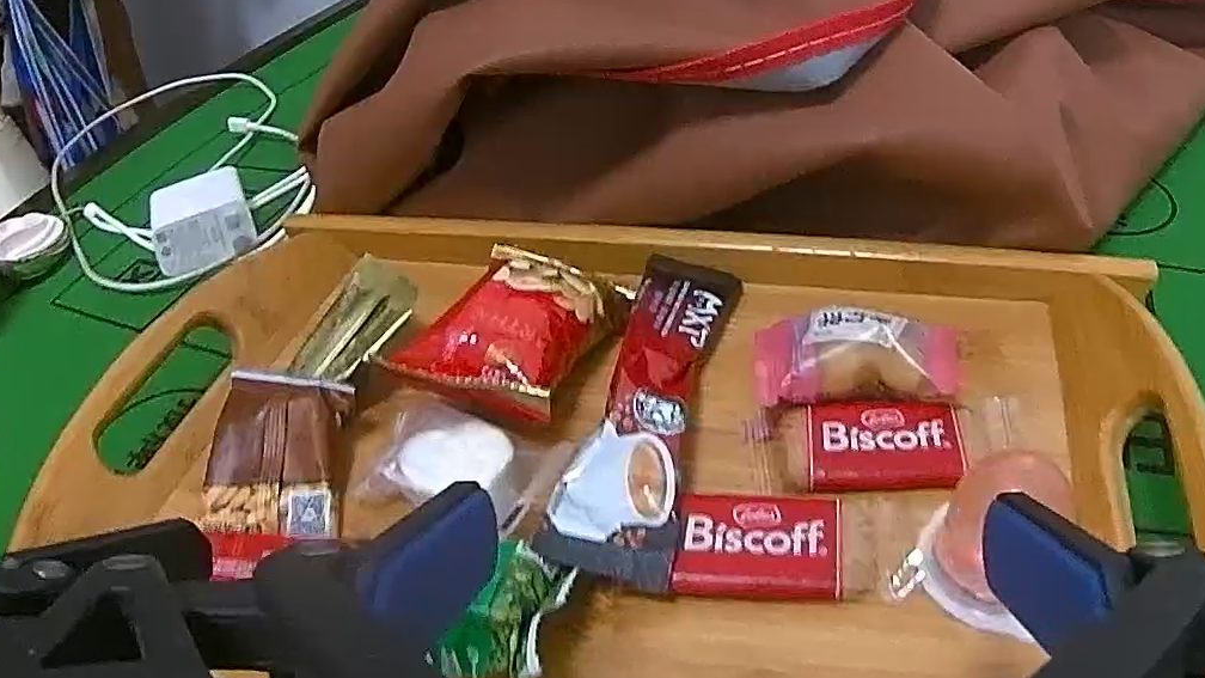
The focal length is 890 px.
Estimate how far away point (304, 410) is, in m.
0.264
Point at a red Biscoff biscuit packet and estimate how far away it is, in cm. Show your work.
Position in the image: (757, 544)
Opposite edges: (680, 545), (841, 549)
Span in pixels = √((841 - 680)² + (549 - 545)²) = 161 px
True span ≈ 4.3 cm
Distance from the camera = focal length · true span / span in pixels = 890 · 4.3 / 161 = 23.8 cm
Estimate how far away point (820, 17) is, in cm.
33.6
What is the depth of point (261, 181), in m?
0.475
